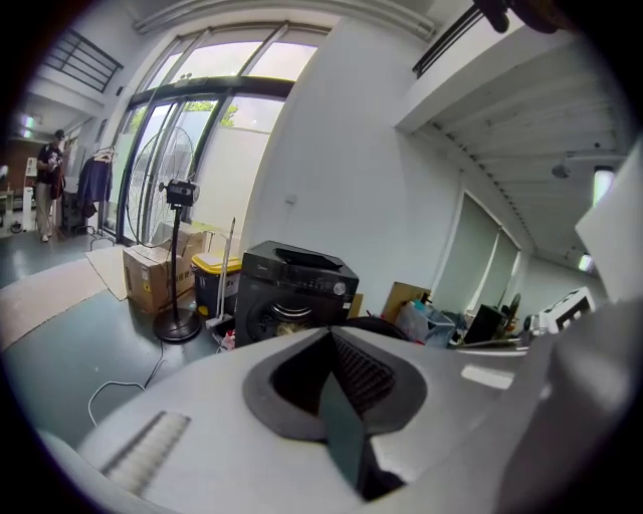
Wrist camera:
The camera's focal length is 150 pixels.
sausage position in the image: not in this picture
